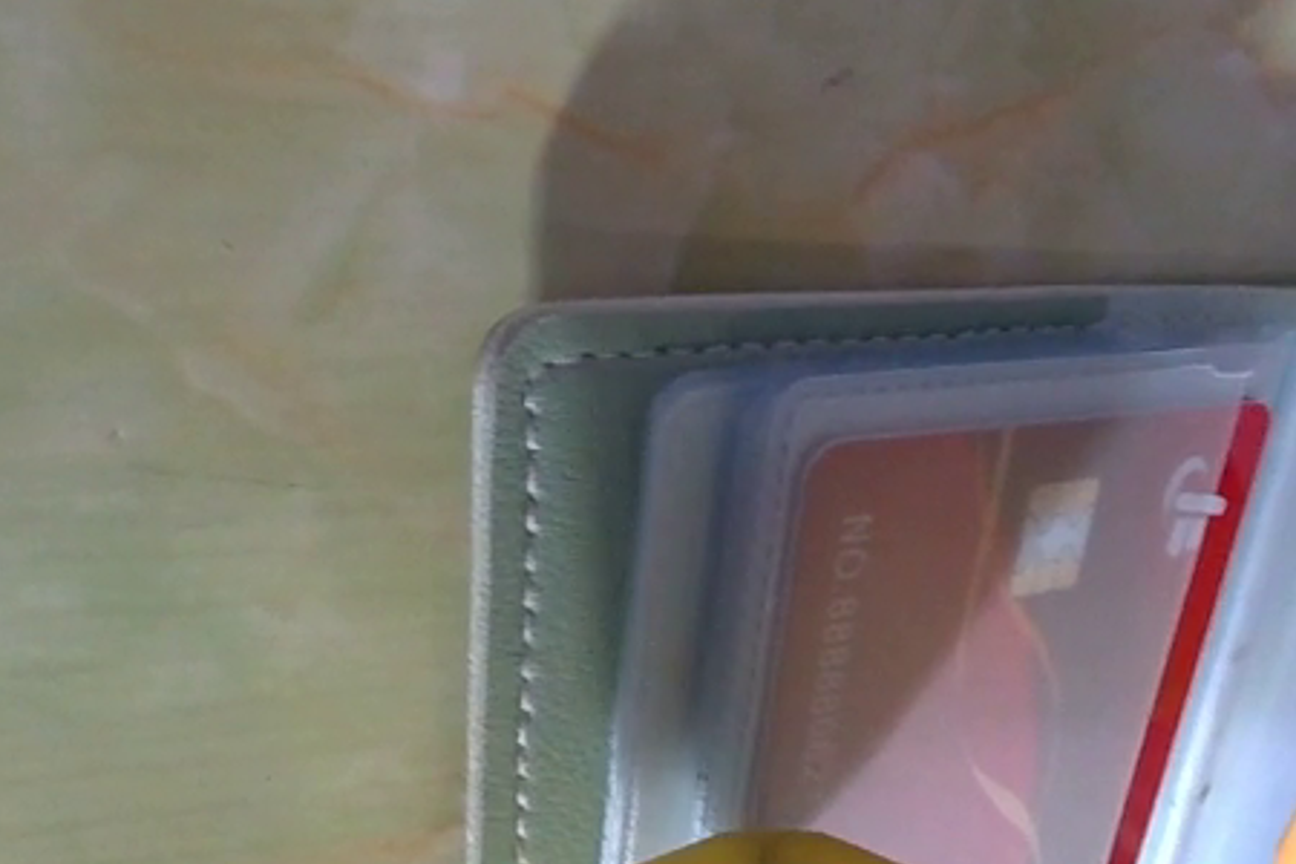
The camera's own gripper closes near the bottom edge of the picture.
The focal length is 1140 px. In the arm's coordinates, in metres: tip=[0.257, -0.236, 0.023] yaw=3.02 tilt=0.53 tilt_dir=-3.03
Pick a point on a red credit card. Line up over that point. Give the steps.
Red credit card: pixel (995, 591)
Going straight down, the gripper lands at: (767, 822)
Gap right in the picture ≈ 0.022 m
Gap up in the picture ≈ 0.017 m
Picture right, in the arm's axes = (cos(yaw), sin(yaw)) = (cos(3.02), sin(3.02)) = (-0.993, 0.121)
Picture up, in the arm's axes = (-sin(yaw), cos(yaw)) = (-0.121, -0.993)
Move = gap right × picture right + gap up × picture up = 0.022 × (-0.993, 0.121) + 0.017 × (-0.121, -0.993) = (-0.024, -0.014) m
Target = tip + move = (0.257, -0.236) + (-0.024, -0.014) = (0.233, -0.250) m
Distance to move = √((-0.024)² + (-0.014)²) = 0.028 m
Already lined up (within 0.02 m)? 0.028 ≥ 0.02, so no
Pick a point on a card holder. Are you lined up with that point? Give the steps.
Card holder: pixel (655, 439)
Going straight down, the gripper lands at: (767, 822)
Gap right in the picture ≈ -0.007 m
Gap up in the picture ≈ 0.034 m
Picture right, in the arm's axes = (cos(yaw), sin(yaw)) = (cos(3.02), sin(3.02)) = (-0.993, 0.121)
Picture up, in the arm's axes = (-sin(yaw), cos(yaw)) = (-0.121, -0.993)
Move = gap right × picture right + gap up × picture up = -0.007 × (-0.993, 0.121) + 0.034 × (-0.121, -0.993) = (0.003, -0.035) m
Target = tip + move = (0.257, -0.236) + (0.003, -0.035) = (0.260, -0.271) m
Distance to move = √(0.003² + (-0.035)²) = 0.035 m
Lined up (within 0.02 m)? 0.035 ≥ 0.02, so no
